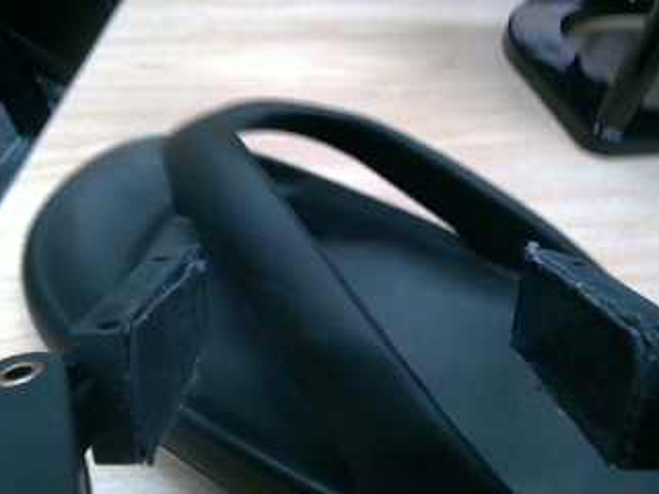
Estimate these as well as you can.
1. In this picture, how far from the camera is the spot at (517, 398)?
14 cm
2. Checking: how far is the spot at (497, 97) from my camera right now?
28 cm
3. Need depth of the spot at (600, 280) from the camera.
8 cm
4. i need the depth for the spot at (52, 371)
6 cm
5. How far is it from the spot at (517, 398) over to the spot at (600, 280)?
8 cm
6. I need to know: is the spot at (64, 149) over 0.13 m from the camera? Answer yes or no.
yes
